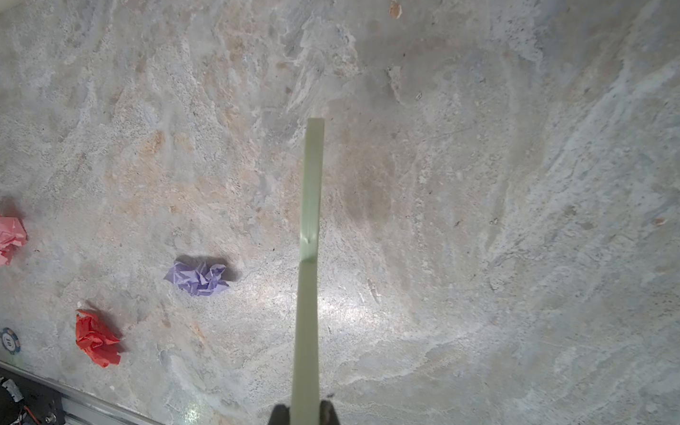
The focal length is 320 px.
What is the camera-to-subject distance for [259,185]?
273 millimetres

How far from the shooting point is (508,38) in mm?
222

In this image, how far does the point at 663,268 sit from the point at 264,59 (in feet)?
0.965

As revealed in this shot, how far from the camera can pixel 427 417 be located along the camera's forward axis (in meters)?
0.273

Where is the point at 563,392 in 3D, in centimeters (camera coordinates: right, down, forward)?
(15.9, 12.3, 24.7)

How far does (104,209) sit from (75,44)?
0.498 ft

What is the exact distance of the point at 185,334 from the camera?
320 mm

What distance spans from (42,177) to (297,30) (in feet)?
1.092

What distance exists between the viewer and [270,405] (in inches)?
12.19

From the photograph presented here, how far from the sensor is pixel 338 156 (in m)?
0.255

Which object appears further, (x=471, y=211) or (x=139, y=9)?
(x=139, y=9)

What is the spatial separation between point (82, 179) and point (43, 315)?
20.9 cm

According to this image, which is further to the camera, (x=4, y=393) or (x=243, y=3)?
(x=4, y=393)

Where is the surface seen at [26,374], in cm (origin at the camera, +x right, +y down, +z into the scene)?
(-47.2, 22.6, 40.3)

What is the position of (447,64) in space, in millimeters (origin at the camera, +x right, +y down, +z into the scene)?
(67, -89, 230)

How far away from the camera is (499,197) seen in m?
0.236

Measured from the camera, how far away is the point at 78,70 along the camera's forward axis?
295 millimetres

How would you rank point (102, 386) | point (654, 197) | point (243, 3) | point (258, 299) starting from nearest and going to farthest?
point (654, 197) < point (243, 3) < point (258, 299) < point (102, 386)

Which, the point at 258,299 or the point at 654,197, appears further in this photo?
the point at 258,299

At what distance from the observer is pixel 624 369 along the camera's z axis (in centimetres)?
23.7

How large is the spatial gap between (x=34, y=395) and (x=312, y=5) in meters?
0.595

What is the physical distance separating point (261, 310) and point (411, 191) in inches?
6.63

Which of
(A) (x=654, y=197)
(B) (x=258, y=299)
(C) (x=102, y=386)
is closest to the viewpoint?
(A) (x=654, y=197)
